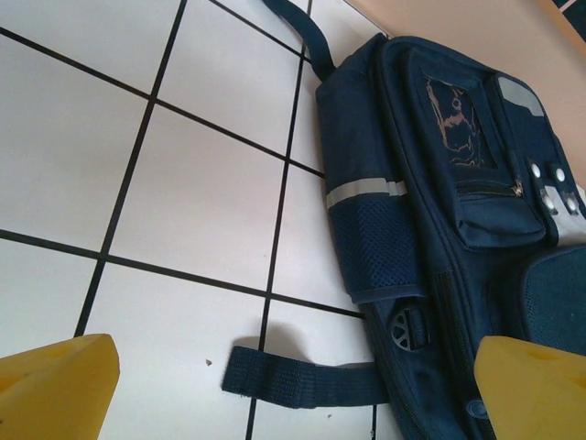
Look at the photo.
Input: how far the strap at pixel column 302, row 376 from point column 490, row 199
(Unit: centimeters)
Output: It comes to 19.3 centimeters.
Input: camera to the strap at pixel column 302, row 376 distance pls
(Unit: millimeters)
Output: 217 millimeters, roughly.
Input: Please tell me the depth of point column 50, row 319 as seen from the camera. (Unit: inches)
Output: 6.6 inches.
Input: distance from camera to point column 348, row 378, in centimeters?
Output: Maybe 24.6 centimeters.
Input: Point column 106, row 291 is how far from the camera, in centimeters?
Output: I'd estimate 18.2 centimeters.
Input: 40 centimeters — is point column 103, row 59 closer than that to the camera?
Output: yes
